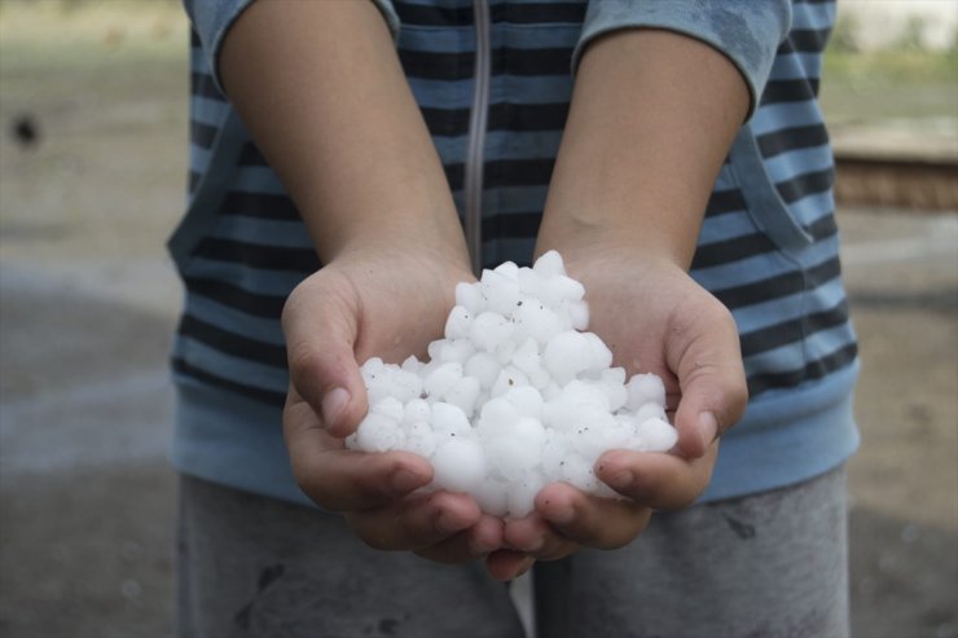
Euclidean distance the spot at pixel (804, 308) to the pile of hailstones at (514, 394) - 0.132 m
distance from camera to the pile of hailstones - 0.743 m
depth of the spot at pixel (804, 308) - 0.809 m
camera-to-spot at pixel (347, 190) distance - 0.753 m
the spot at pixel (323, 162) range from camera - 0.754 m
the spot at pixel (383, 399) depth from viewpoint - 0.714 m
